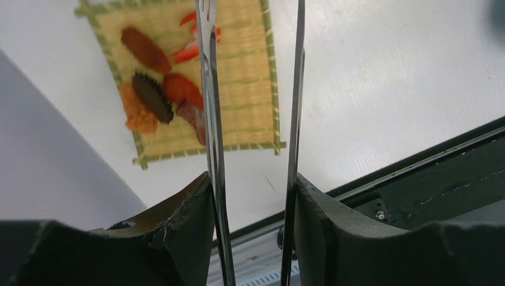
Would a ruler show the food located at (147, 53) as wider than 5 cm? (yes/no)

No.

how far away is the food located at (147, 53) from the camera in this shot
Report lengths in cm.

31.5 cm.

